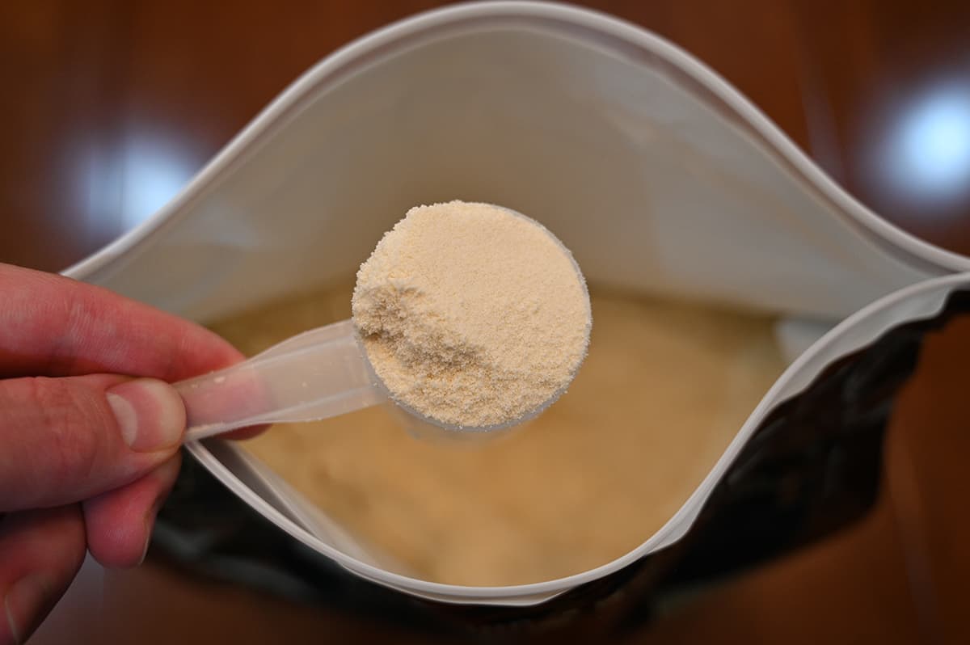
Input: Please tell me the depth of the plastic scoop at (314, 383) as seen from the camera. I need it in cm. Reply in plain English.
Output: I'd estimate 25 cm.
